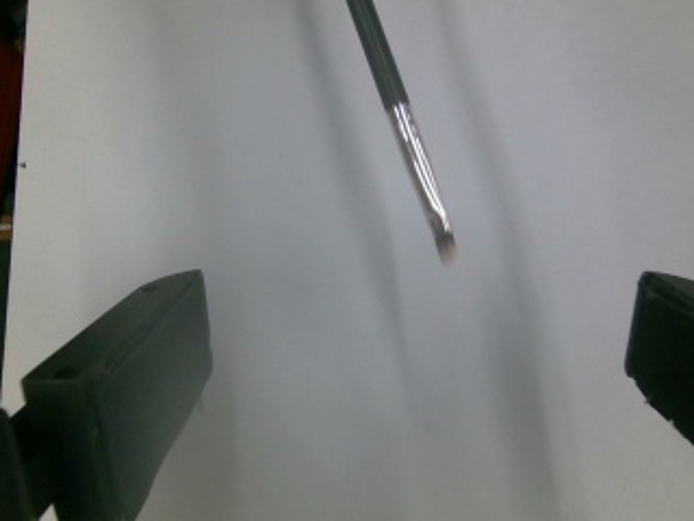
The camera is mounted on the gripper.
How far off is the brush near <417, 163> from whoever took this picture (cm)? 15.5 cm
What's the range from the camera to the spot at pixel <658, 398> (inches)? 3.3 in
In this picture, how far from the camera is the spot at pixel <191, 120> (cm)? 16.5 cm
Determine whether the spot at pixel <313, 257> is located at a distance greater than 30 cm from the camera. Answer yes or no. no
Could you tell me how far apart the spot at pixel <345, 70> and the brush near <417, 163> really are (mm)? 42 mm
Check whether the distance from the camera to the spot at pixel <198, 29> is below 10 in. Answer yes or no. yes
